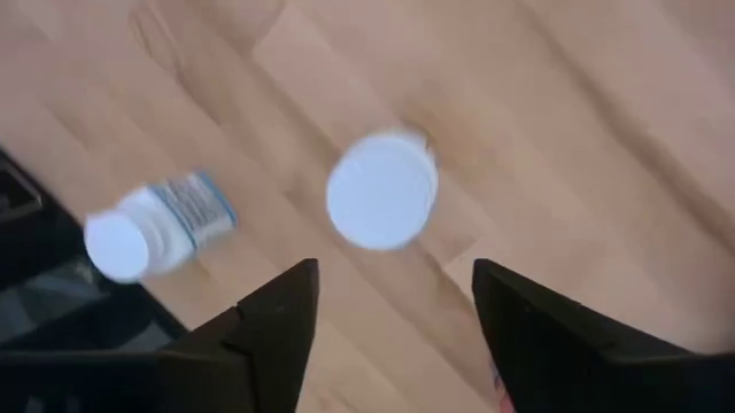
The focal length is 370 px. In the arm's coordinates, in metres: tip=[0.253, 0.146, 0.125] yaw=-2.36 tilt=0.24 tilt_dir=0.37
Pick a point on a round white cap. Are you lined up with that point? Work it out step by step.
Round white cap: at (381, 188)
Spot straight below the gripper: (412, 230)
Offset right in the picture ≈ -0.012 m
Offset up in the picture ≈ 0.016 m
Picture right, in the arm's axes = (cos(yaw), sin(yaw)) = (cos(-2.36), sin(-2.36)) = (-0.710, -0.704)
Picture up, in the arm's axes = (-sin(yaw), cos(yaw)) = (0.704, -0.710)
Move = offset right × picture right + offset up × picture up = -0.012 × (-0.710, -0.704) + 0.016 × (0.704, -0.710) = (0.020, -0.003) m
Target = tip + move = (0.253, 0.146) + (0.020, -0.003) = (0.273, 0.143) m
Length of the move = √(0.020² + (-0.003)²) = 0.02022 m
Lined up (within 0.02 m)? 0.02022 ≥ 0.02, so no
